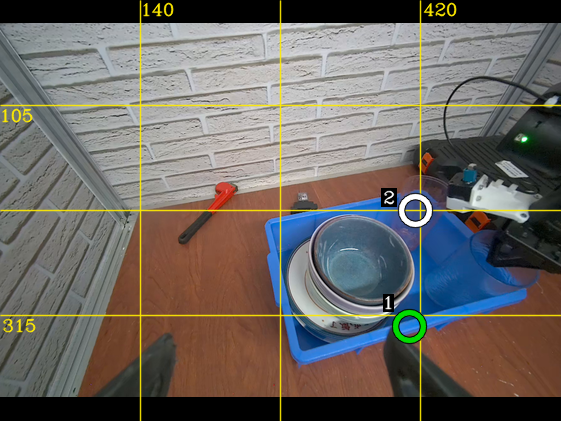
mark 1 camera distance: 29.2 centimeters.
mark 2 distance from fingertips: 40.4 centimeters.
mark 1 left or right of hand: Right.
